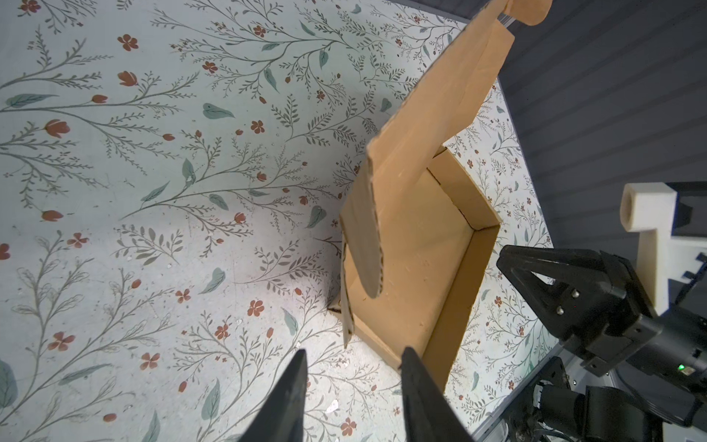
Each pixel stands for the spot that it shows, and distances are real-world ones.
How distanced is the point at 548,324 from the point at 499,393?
257 mm

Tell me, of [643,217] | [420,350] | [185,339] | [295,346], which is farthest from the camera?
[420,350]

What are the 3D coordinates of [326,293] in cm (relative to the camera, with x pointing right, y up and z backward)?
(-3.4, -8.3, -30.8)

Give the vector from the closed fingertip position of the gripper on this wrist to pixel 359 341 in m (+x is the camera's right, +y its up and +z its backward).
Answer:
(0.008, -0.091, -0.221)

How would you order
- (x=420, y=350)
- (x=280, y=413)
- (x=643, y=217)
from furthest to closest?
1. (x=420, y=350)
2. (x=643, y=217)
3. (x=280, y=413)

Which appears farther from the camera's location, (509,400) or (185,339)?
(509,400)

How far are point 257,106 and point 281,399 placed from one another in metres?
0.319

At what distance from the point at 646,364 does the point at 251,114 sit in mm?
449

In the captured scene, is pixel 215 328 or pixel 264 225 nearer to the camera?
pixel 215 328

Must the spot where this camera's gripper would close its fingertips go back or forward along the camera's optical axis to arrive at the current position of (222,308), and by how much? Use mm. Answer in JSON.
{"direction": "forward", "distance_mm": 158}

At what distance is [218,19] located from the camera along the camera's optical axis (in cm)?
31.0

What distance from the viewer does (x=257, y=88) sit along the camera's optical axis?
0.316 metres

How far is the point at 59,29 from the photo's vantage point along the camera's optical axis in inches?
9.22

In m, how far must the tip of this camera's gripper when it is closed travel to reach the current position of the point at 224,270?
0.213

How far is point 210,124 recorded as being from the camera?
0.281 meters

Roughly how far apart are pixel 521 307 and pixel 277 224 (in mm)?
481

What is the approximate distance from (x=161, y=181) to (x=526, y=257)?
37.3cm

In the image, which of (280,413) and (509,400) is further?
(509,400)

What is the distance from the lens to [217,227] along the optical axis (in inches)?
10.43

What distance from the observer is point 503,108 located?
597 millimetres

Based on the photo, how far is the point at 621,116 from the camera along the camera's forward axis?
0.507 meters

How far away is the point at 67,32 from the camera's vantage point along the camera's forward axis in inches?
9.31

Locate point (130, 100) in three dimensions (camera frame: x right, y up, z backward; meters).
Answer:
(-0.225, 0.115, -0.250)

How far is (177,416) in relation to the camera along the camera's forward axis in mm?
221

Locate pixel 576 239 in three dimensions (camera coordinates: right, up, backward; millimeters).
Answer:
(544, -41, -606)

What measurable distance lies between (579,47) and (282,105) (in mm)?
661

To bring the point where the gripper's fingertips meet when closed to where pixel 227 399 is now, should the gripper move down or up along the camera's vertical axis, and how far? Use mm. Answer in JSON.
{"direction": "down", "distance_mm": 110}
